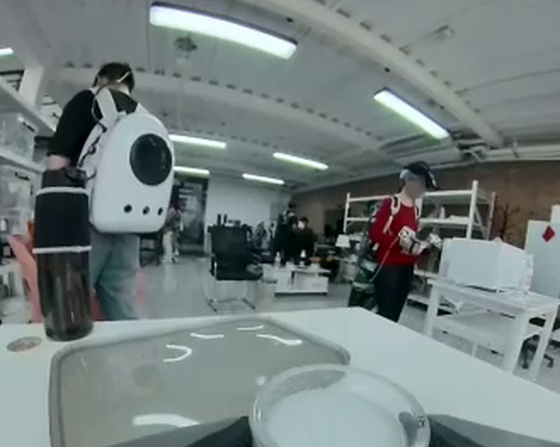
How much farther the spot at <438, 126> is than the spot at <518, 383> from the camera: 2.6 m.
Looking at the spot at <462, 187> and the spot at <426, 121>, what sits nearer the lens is the spot at <426, 121>.
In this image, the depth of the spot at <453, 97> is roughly 2.7 m.
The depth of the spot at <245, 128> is 5.2 m.
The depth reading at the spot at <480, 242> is 1.1 m.
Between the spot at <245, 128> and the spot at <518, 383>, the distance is 5.5 m.
